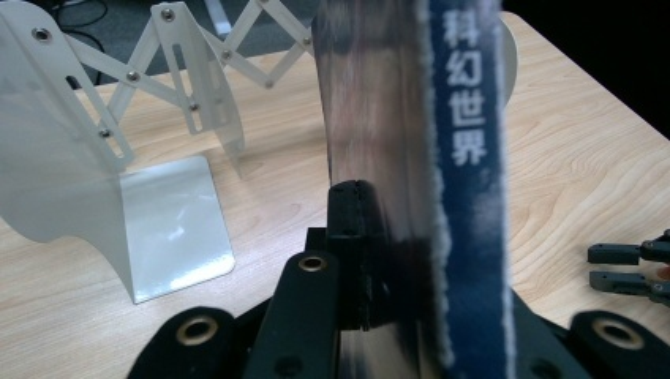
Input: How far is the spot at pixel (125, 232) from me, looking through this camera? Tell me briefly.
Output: It's about 12.1 inches away.
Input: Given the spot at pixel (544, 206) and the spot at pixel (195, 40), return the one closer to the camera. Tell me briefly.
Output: The spot at pixel (195, 40).
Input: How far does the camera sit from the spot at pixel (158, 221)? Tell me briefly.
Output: Roughly 12.5 inches from the viewpoint.
